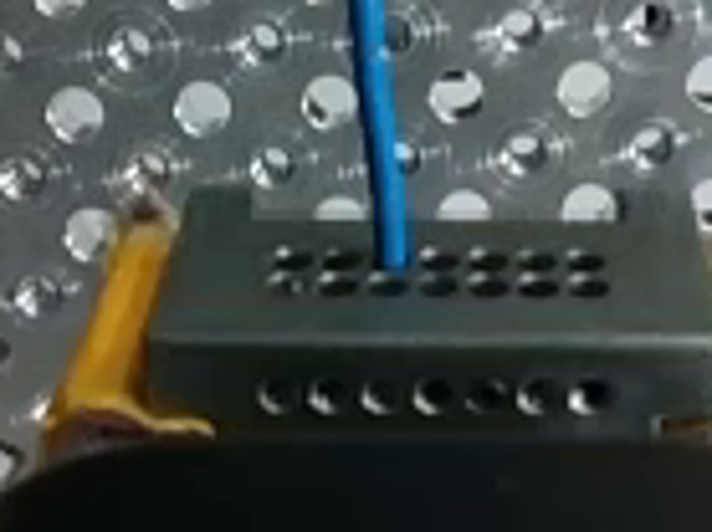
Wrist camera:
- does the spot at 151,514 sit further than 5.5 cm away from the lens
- yes
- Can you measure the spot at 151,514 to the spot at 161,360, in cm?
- 2.8 cm
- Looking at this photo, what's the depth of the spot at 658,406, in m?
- 0.111 m
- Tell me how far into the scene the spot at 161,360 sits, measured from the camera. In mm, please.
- 112 mm
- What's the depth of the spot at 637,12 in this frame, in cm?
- 24.8 cm
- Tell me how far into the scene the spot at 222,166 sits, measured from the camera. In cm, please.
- 25.2 cm
